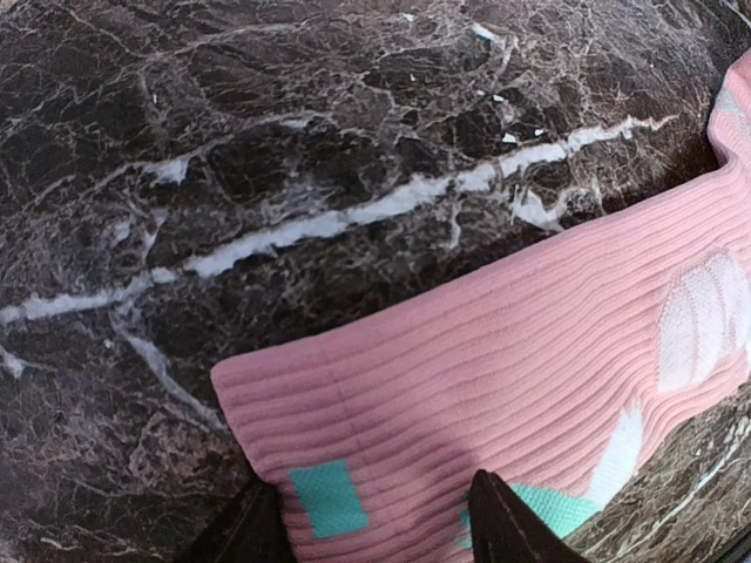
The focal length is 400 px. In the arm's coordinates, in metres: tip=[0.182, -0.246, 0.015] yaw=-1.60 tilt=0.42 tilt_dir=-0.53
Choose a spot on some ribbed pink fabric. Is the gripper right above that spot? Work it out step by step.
Ribbed pink fabric: at (509, 370)
Spot straight below the gripper: (374, 492)
Error right in the picture ≈ 0.035 m
Error up in the picture ≈ 0.029 m
Picture right, in the arm's axes = (cos(yaw), sin(yaw)) = (cos(-1.60), sin(-1.60)) = (-0.029, -1.000)
Picture up, in the arm's axes = (-sin(yaw), cos(yaw)) = (1.000, -0.029)
Move = error right × picture right + error up × picture up = 0.035 × (-0.029, -1.000) + 0.029 × (1.000, -0.029) = (0.028, -0.036) m
Goal = tip + move = (0.182, -0.246) + (0.028, -0.036) = (0.210, -0.282) m
Length of the move = √(0.028² + (-0.036)²) = 0.046 m
Lined up (within 0.02 m)? 0.046 ≥ 0.02, so no
